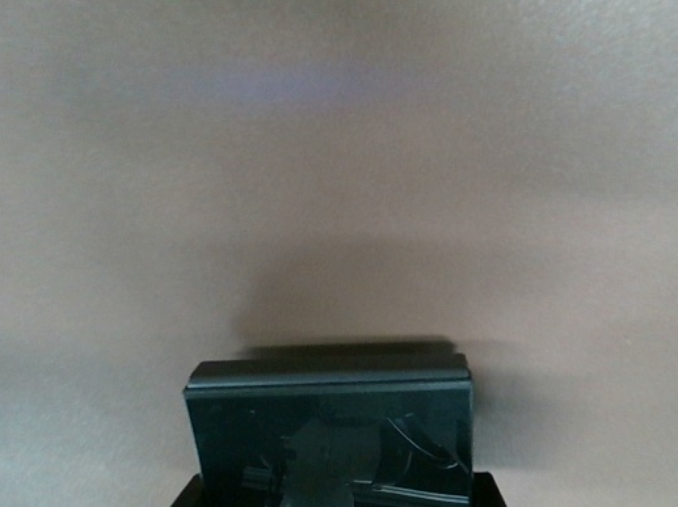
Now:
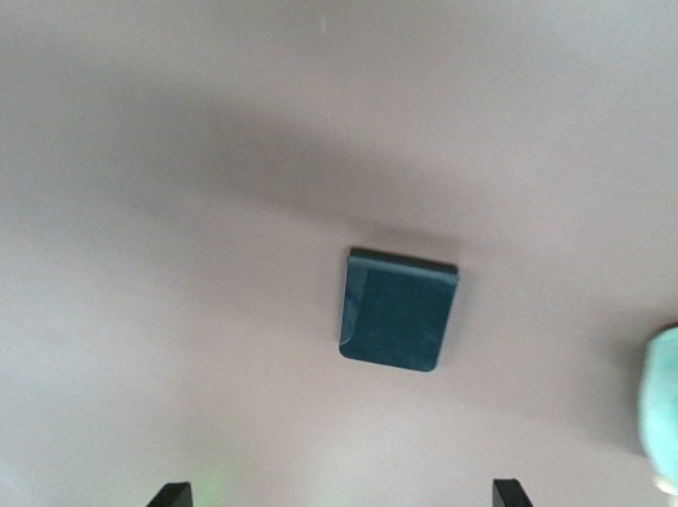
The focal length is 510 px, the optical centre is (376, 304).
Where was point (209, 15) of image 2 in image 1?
out of view
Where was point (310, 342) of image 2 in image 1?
out of view
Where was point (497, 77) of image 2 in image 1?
out of view
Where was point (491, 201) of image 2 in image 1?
[495, 157]
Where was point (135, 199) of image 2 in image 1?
out of view
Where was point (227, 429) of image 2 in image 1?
out of view
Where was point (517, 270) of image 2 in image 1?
[592, 319]
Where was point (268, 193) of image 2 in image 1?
out of view
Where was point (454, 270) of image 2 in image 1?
[441, 350]
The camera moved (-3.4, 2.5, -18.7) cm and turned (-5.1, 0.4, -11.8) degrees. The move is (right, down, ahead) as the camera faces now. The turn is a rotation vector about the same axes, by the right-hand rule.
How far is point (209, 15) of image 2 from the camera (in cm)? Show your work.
Same point in image 1: out of view, so can't triangulate
Depth: about 25.9 cm
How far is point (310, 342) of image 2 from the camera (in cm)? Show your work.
Same point in image 1: out of view, so can't triangulate
Depth: about 37.7 cm
